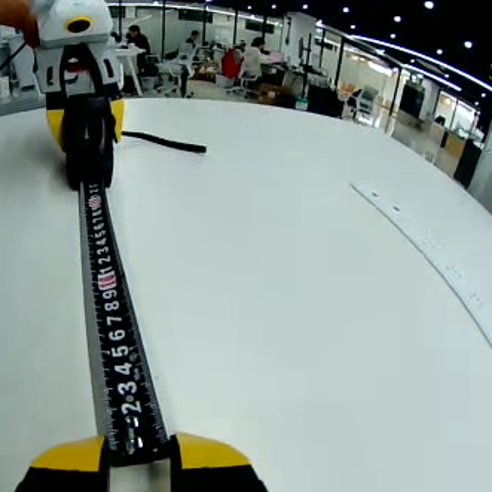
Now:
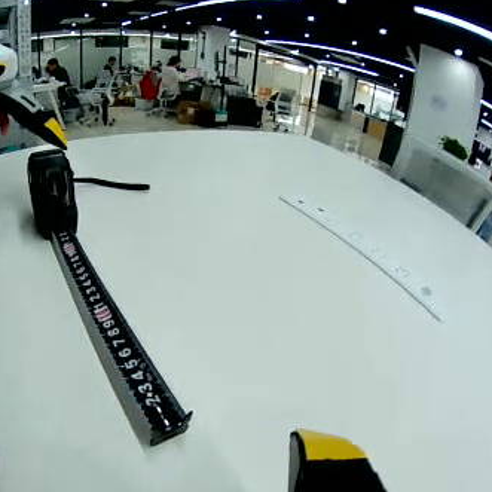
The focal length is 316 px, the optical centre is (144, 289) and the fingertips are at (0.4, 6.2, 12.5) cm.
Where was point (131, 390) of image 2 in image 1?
[108, 387]
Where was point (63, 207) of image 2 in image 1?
[97, 155]
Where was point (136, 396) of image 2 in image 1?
[111, 396]
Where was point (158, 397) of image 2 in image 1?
[139, 405]
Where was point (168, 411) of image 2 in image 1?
[147, 428]
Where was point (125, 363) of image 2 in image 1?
[113, 349]
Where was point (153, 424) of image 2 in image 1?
[120, 441]
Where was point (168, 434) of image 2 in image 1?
[136, 459]
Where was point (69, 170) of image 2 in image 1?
[108, 116]
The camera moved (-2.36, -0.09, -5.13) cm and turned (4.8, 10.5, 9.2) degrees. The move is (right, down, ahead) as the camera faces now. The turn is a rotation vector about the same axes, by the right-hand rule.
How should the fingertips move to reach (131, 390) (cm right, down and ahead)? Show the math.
Match in image 1: (108, 387)
Lens distortion: small
With the camera's turn undone = (108, 387) rotated by (-4.8, -10.5, -9.2) degrees = (65, 431)
Parallax in x = 65 - 131 = -66 px
Pixels from centre = 65 - 144 = -79 px
Depth = (focal length * move right - pixels from centre * move ahead) / parallax = (316 * (-2.36) - (-79) * (-5.13)) / (-66) = (-745.76 - 405.27) / (-66) = -1151.03 / (-66) = 17.4 cm
Right of the camera = (x - centre x) * depth / focal length = (131 - 144) * 17.4 / 316 = -0.7 cm
Down from the camera = (y - centre y) * depth / focal length = (390 - 289) * 17.4 / 316 = 5.6 cm
Offset = (right, down, depth) - fingertips = (-0.7, 5.6, 17.4) - (0.4, 6.2, 12.5) = (-1.1, -0.6, 4.9) cm
Between the fingers? no
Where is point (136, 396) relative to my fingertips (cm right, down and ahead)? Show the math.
Match in image 1: (111, 396)
Lens distortion: small
With the camera's turn undone = (111, 396) rotated by (-4.8, -10.5, -9.2) degrees = (70, 440)
Parallax in x = 70 - 136 = -66 px
Pixels from centre = 70 - 144 = -74 px
Depth = (focal length * move right - pixels from centre * move ahead) / parallax = (316 * (-2.36) - (-74) * (-5.13)) / (-66) = (-745.76 - 379.62) / (-66) = -1125.38 / (-66) = 17.1 cm
Right of the camera ~ -0.5 cm
Down from the camera ~ 6.0 cm
Offset = (right, down, depth) - fingertips = (-0.5, 6.0, 17.1) - (0.4, 6.2, 12.5) = (-0.9, -0.2, 4.6) cm
Between the fingers? no
